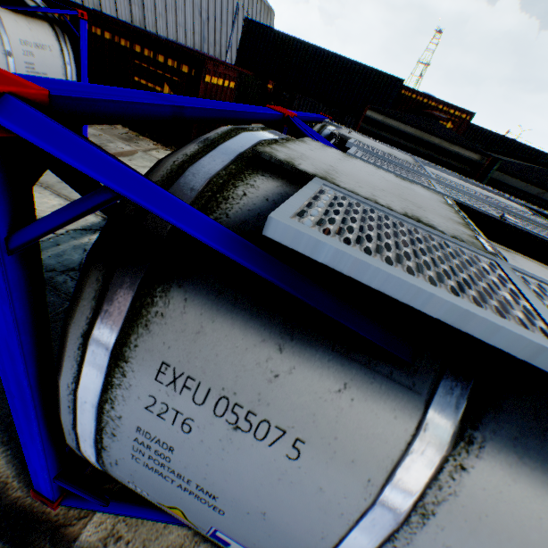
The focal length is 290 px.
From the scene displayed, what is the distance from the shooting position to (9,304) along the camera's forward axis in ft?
3.62

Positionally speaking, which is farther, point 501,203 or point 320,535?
point 501,203

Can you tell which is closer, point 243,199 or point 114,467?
point 243,199

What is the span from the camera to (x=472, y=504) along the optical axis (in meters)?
1.04

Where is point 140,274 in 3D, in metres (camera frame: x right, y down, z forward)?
(-0.55, 0.00, 1.17)

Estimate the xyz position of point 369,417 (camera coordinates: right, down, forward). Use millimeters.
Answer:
(352, 529, 1069)

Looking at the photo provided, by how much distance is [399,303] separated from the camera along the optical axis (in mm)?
1148

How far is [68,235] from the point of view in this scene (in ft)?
16.1

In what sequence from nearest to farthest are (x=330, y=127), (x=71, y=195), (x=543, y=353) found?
(x=543, y=353) → (x=330, y=127) → (x=71, y=195)

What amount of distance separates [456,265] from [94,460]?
217 cm

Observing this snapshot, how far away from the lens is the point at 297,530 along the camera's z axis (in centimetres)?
124

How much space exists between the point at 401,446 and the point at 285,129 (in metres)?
3.28

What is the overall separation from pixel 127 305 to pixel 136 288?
0.09 m

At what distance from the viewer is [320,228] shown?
33.0 inches

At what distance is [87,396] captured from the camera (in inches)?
52.8

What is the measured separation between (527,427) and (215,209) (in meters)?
1.44

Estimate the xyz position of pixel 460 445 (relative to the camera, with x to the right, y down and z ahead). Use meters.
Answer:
(0.66, 0.61, 1.03)

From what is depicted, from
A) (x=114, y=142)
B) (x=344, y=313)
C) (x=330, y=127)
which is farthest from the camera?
(x=114, y=142)

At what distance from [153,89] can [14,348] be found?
11.0 m

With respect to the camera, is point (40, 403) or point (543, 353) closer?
point (543, 353)

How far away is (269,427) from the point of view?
1140 millimetres

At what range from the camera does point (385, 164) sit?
2679mm

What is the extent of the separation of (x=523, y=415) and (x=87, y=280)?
1.77 m
